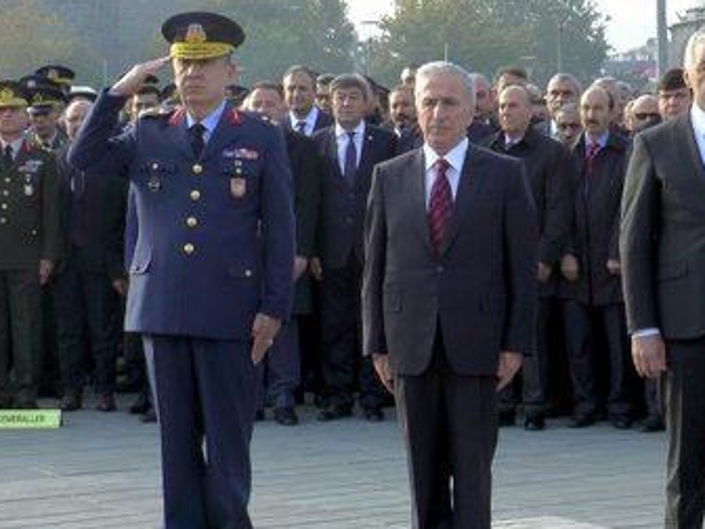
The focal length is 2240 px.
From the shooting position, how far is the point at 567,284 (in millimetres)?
14178

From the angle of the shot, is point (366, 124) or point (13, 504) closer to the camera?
point (13, 504)

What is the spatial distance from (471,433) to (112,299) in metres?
7.33

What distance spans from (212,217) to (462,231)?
0.94 m

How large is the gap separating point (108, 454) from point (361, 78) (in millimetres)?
3438

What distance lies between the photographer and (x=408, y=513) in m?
10.3

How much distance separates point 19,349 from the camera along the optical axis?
1500 cm

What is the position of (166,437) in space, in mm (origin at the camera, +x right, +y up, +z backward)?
(-695, -649, -8447)

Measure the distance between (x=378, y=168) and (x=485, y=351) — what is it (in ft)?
2.75

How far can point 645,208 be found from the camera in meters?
8.22

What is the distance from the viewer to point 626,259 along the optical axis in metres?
8.21

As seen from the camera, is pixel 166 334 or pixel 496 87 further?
pixel 496 87

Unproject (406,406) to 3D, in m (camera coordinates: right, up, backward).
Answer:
(0.20, -0.52, -8.29)

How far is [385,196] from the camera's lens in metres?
8.44

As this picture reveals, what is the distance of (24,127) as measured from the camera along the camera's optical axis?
14.9 meters

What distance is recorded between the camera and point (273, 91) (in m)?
14.8

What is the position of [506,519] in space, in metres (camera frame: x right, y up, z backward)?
(0.69, -1.15, -10.09)

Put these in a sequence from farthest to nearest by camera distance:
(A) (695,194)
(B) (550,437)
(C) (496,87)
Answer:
(C) (496,87), (B) (550,437), (A) (695,194)

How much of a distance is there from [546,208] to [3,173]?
11.8 feet

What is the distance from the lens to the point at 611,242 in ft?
45.8

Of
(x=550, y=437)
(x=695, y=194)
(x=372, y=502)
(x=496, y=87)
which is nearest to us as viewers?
(x=695, y=194)

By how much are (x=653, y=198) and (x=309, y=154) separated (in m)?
6.27

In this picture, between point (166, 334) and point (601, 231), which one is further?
point (601, 231)
